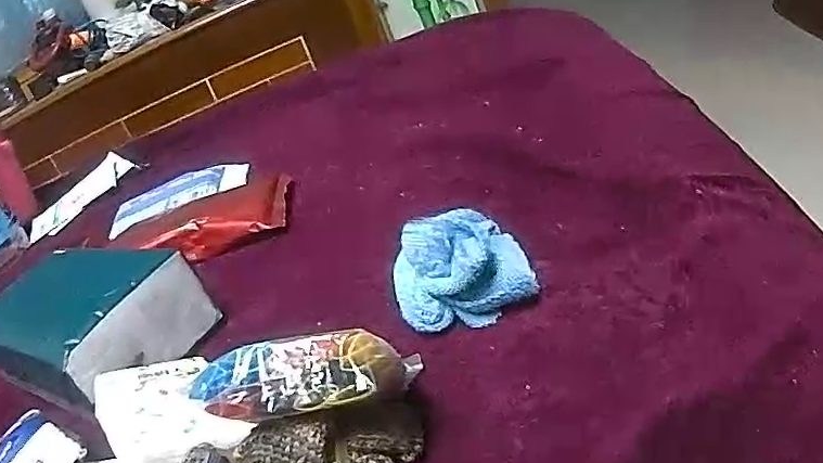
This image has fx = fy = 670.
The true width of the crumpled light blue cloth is 5.7 cm.
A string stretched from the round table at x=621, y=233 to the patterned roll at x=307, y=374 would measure 17.4 cm.
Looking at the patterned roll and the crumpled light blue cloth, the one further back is the crumpled light blue cloth.
